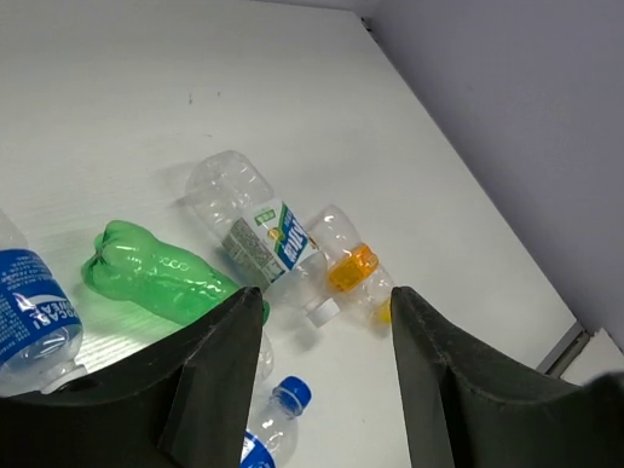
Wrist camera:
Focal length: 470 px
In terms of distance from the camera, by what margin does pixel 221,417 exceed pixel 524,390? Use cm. About 3.6 cm.
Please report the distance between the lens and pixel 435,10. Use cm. About 84.9 cm.
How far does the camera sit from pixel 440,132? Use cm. About 85.0 cm.
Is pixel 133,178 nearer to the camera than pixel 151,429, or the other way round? Pixel 151,429.
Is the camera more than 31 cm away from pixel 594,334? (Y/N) Y.
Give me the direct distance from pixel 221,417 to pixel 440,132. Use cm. About 82.3 cm.
